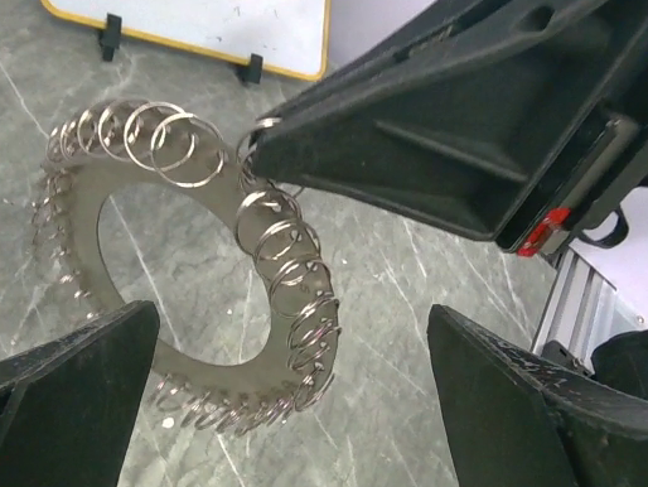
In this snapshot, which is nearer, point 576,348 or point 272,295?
point 272,295

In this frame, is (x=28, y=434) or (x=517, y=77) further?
(x=517, y=77)

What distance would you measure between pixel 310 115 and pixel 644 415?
10.1 cm

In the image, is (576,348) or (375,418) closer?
(375,418)

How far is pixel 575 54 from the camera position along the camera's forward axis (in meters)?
0.132

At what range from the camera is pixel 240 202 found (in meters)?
0.154

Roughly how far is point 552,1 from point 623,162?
49 millimetres

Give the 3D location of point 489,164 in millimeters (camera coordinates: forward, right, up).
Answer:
(148, 49, 23)

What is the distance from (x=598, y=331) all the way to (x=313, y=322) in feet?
1.885

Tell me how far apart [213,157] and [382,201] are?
53 mm

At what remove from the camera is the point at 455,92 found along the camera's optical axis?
138mm

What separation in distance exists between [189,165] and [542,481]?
0.124m

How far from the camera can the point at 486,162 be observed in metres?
0.148

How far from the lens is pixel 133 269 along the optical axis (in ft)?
1.206

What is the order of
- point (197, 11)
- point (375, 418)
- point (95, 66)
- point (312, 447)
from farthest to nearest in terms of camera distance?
point (197, 11) > point (95, 66) > point (375, 418) > point (312, 447)

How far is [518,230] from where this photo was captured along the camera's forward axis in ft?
0.513

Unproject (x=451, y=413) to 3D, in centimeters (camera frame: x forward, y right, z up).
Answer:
(12.2, 3.2, -4.2)

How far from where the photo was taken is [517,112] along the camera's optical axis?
147 millimetres

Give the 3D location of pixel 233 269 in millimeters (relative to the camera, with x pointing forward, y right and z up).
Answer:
(411, -75, -22)

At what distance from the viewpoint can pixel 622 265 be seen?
66.9 centimetres

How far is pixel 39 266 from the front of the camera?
335 mm

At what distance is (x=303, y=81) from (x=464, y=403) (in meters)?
0.558

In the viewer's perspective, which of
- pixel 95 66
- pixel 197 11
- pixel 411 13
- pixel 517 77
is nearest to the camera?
pixel 517 77
